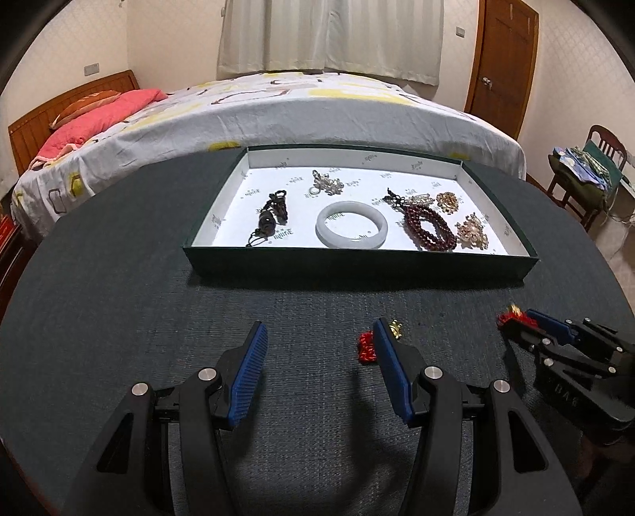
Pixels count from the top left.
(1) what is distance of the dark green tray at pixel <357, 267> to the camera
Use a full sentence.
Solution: Along the camera's viewing axis, the dark green tray at pixel <357, 267> is 17.7 centimeters out.
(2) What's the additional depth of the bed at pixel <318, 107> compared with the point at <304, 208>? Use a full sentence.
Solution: The offset in depth of the bed at pixel <318, 107> relative to the point at <304, 208> is 18.4 centimeters.
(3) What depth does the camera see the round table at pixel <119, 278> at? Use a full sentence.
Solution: The round table at pixel <119, 278> appears at a camera distance of 18.6 centimeters.
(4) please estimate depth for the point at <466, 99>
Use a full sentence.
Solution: Looking through the camera, the point at <466, 99> is about 147.3 centimeters away.
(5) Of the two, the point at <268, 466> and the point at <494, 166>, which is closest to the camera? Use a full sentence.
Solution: Of the point at <268, 466> and the point at <494, 166>, the camera is closer to the point at <268, 466>.
